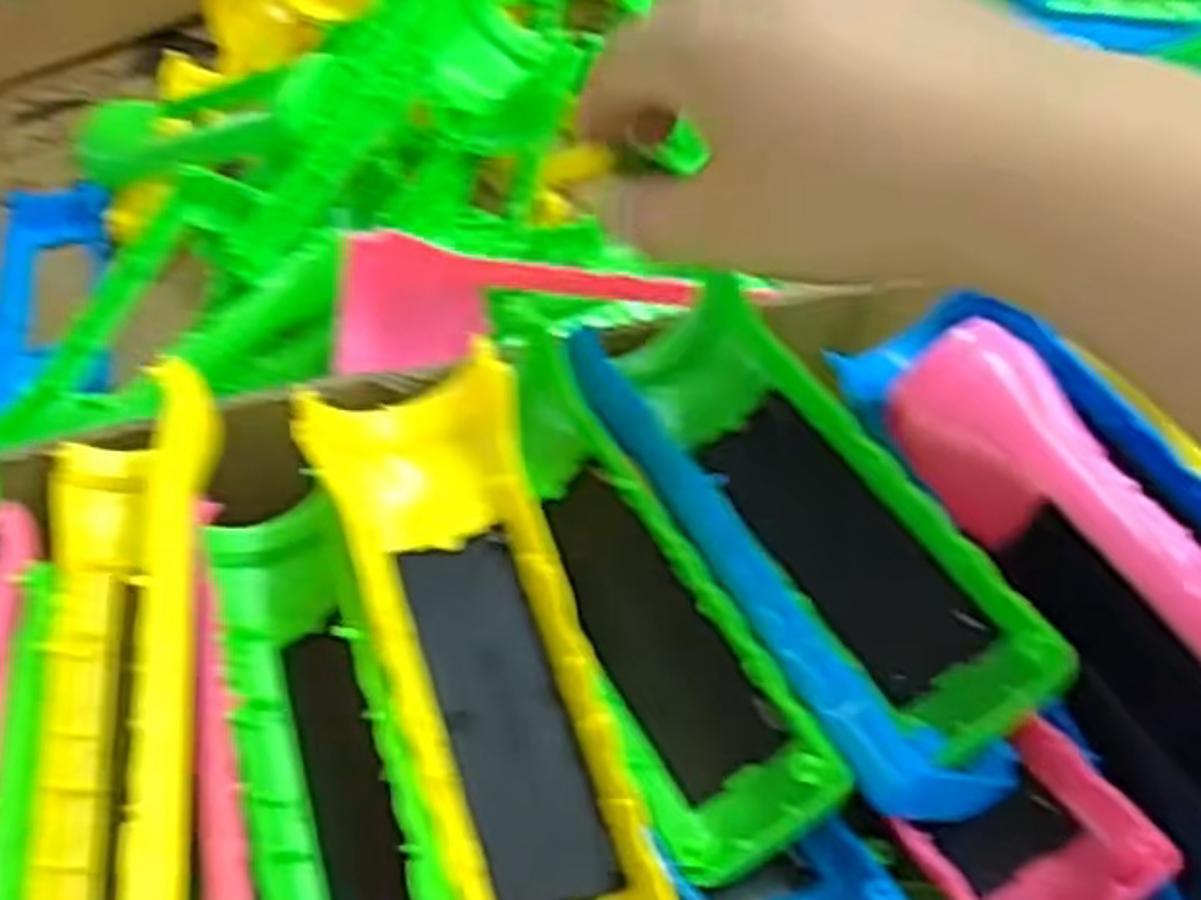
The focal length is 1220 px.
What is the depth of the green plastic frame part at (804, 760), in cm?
29.8
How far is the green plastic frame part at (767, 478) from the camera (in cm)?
30.3
